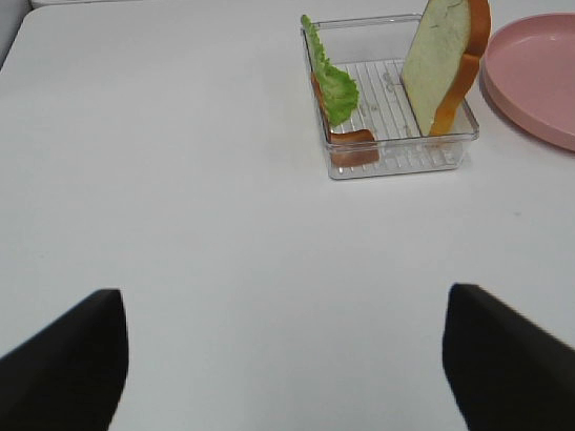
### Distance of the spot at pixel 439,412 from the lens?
352 mm

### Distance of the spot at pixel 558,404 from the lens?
79 mm

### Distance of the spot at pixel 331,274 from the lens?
415 mm

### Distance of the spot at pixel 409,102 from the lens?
540 mm

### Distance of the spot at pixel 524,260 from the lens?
422 mm

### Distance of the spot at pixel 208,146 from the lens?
505 mm

